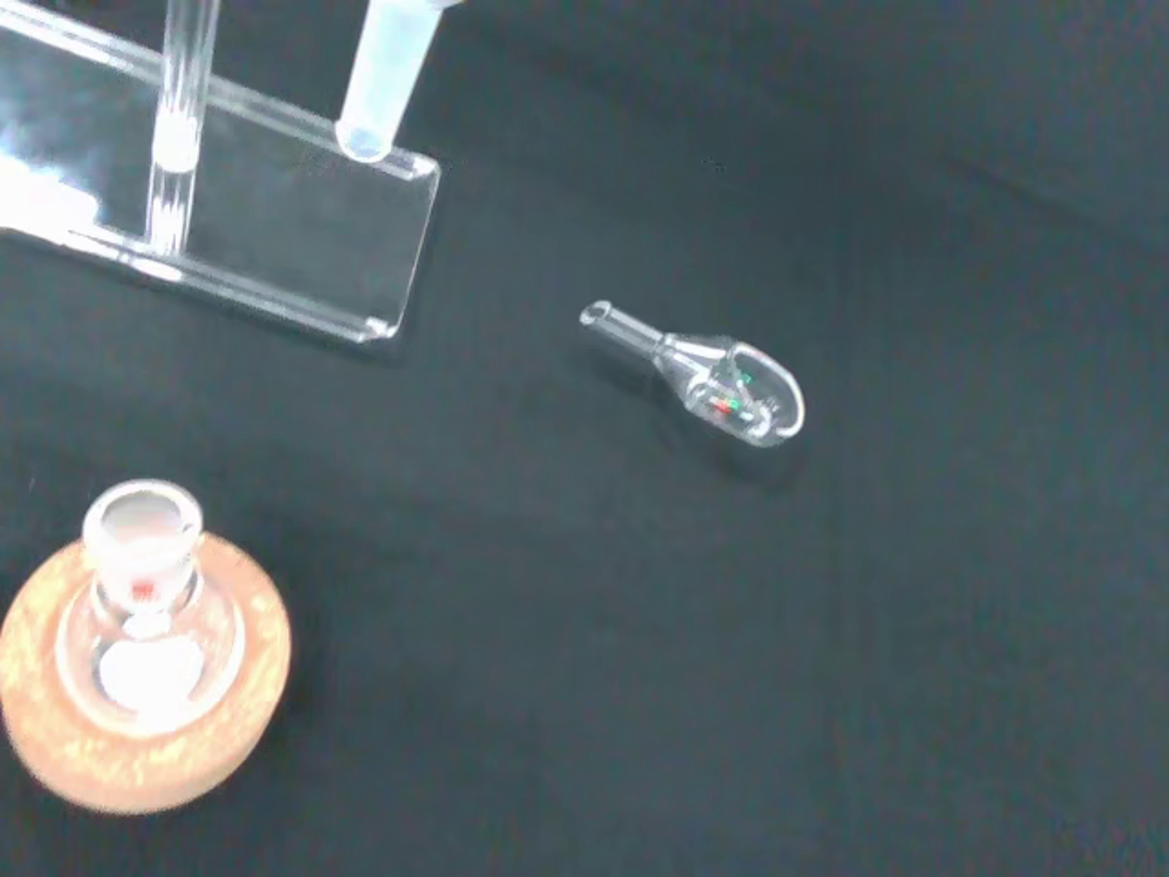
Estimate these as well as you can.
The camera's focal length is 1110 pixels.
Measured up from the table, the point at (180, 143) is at 2.0 cm.
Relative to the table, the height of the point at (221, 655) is 3.1 cm.
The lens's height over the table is 36.6 cm.
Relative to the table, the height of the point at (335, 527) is 0.0 cm.
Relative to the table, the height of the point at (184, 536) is 8.6 cm.
